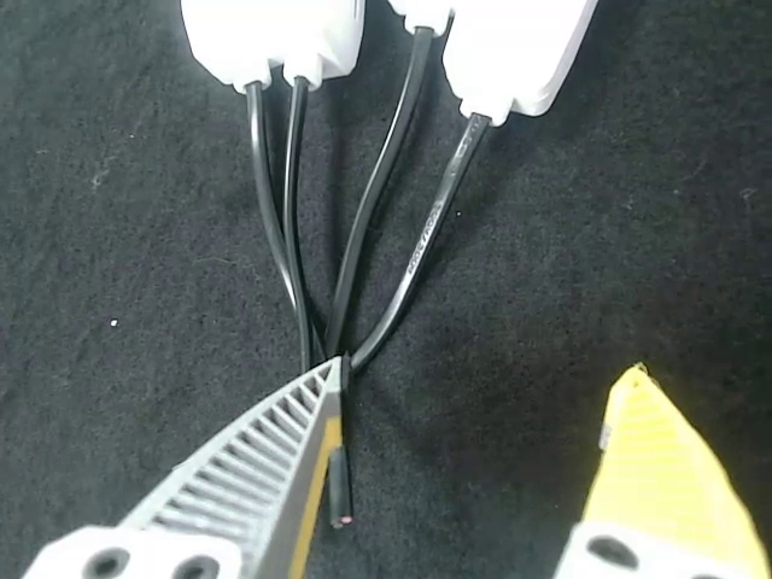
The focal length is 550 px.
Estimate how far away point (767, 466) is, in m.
0.12
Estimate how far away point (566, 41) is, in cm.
13.3
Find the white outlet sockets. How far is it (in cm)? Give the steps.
Location: (272, 36)
Opposite edges: (191, 46), (360, 46)
Size in the image = 360 − 191 = 169 px
Real size ≈ 5.2 cm
Distance from the camera = focal length × real size ÷ size in the image = 550 × 5.2 ÷ 169 = 16.9 cm
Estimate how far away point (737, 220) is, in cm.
13.2
